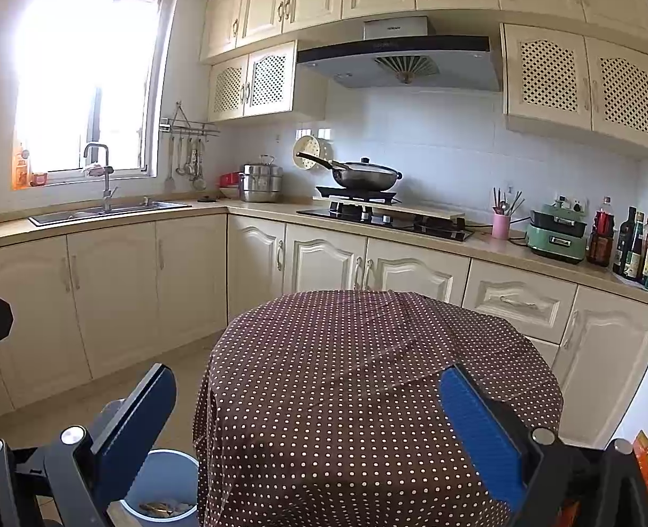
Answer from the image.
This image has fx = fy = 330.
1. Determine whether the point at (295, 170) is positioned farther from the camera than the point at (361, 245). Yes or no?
Yes.
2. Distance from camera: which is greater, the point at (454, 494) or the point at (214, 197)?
The point at (214, 197).
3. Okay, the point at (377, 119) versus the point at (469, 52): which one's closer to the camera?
The point at (469, 52).
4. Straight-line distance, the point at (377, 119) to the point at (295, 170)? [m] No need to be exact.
0.6 m.
